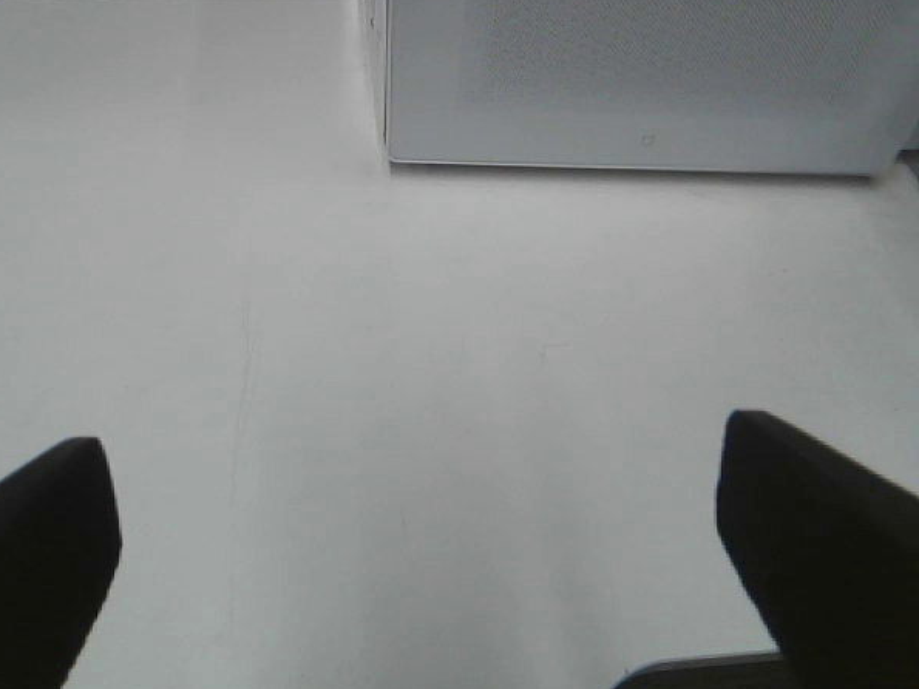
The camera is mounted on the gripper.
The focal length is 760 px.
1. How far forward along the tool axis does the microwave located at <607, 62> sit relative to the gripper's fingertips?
391 mm
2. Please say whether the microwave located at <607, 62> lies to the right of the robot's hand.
yes
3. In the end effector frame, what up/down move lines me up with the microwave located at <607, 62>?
37 mm up
